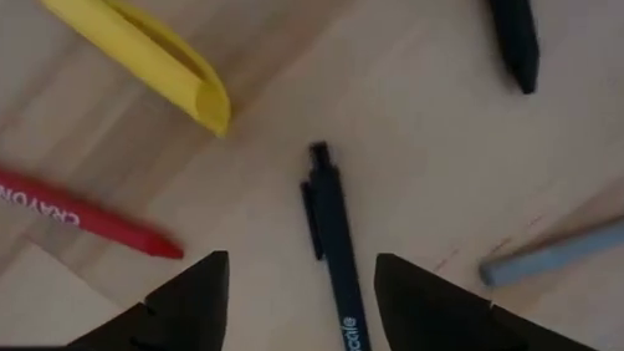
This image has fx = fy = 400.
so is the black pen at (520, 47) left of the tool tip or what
nope
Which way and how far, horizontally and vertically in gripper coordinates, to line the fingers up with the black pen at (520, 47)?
right by 66 millimetres and up by 59 millimetres
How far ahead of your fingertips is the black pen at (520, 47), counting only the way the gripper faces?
35 millimetres
